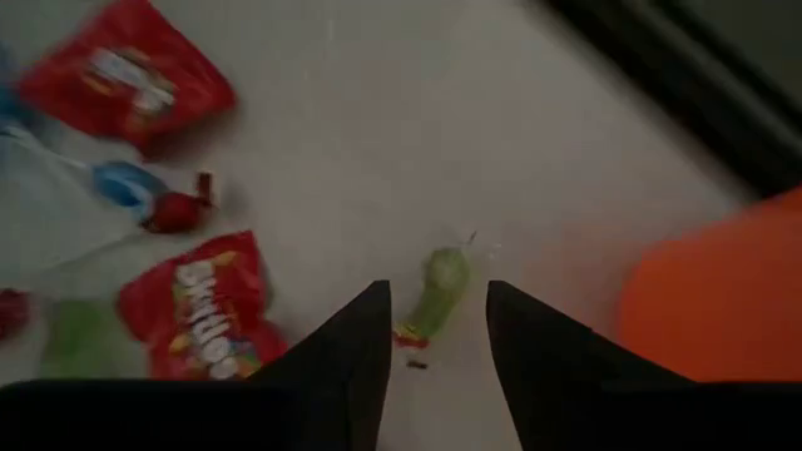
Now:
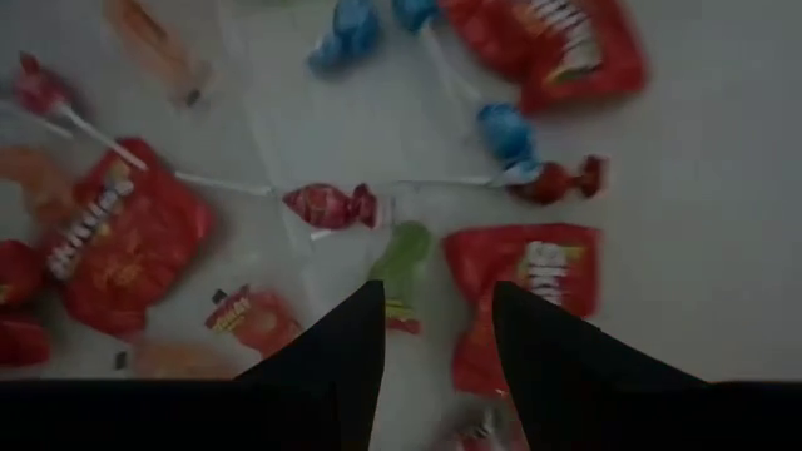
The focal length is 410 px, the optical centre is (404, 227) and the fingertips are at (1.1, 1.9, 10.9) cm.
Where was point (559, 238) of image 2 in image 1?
[210, 253]
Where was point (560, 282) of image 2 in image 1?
[215, 290]
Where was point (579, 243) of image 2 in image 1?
[228, 249]
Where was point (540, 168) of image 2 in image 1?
[152, 202]
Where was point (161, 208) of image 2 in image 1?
out of view
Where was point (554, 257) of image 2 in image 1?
[203, 272]
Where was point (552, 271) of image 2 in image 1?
[205, 284]
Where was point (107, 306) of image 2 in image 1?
out of view
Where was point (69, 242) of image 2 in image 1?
out of view
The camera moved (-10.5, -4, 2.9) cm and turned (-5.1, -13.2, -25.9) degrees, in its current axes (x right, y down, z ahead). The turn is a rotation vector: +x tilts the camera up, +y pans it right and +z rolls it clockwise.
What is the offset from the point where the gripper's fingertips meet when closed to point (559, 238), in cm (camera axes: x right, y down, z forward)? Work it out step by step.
Match in image 1: (210, 253)
Lens distortion: small
Without the rotation = (210, 253) rotated by (5.1, 13.2, 25.9) degrees = (327, 156)
Shift in x = 327 - 559 = -232 px
Pixels from centre = 327 - 404 = -77 px
Depth = (focal length * move right - pixels from centre * move ahead) / shift = (410 * (-10.5) - (-77) * 2.9) / (-232) = (-4305 - (-223.3)) / (-232) = -4081.7 / (-232) = 17.6 cm
Right of the camera = (x - centre x) * depth / focal length = (559 - 404) * 17.6 / 410 = 6.7 cm
Down from the camera = (y - centre y) * depth / focal length = (238 - 227) * 17.6 / 410 = 0.5 cm
From the fingertips = (right, down, depth) - fingertips = (6.7, 0.5, 17.6) - (1.1, 1.9, 10.9) = (5.6, -1.4, 6.7) cm
Would the fingertips close on that exact spot? no
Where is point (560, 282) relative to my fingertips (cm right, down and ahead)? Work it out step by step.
Match in image 1: (215, 290)
Lens distortion: small
Without the rotation = (215, 290) rotated by (5.1, 13.2, 25.9) degrees = (318, 189)
Shift in x = 318 - 560 = -242 px
Pixels from centre = 318 - 404 = -86 px
Depth = (focal length * move right - pixels from centre * move ahead) / shift = (410 * (-10.5) - (-86) * 2.9) / (-242) = (-4305 - (-249.4)) / (-242) = -4055.6 / (-242) = 16.8 cm
Right of the camera = (x - centre x) * depth / focal length = (560 - 404) * 16.8 / 410 = 6.4 cm
Down from the camera = (y - centre y) * depth / focal length = (282 - 227) * 16.8 / 410 = 2.3 cm
From the fingertips = (right, down, depth) - fingertips = (6.4, 2.3, 16.8) - (1.1, 1.9, 10.9) = (5.3, 0.4, 5.9) cm
Would the fingertips close on that exact spot? no
